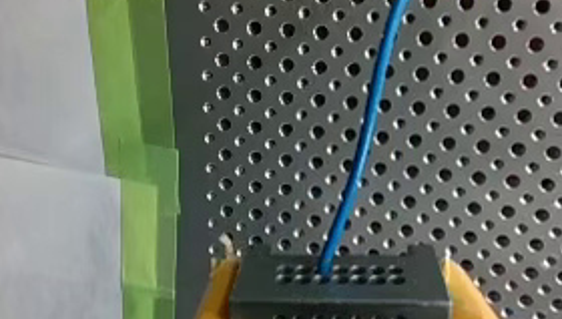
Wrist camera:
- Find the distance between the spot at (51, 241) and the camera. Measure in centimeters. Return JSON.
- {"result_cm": 45.4}
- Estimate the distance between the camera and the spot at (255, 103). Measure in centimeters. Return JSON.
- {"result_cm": 37.8}
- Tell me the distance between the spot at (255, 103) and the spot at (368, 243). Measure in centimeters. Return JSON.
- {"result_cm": 11.6}
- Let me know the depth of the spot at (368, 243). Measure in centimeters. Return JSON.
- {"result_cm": 38.9}
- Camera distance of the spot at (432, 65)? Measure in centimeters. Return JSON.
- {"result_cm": 34.5}
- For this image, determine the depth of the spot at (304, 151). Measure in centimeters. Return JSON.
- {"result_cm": 38.0}
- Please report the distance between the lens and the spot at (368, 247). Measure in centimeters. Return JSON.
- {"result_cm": 39.0}
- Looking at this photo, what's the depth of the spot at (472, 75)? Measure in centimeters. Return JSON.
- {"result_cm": 34.1}
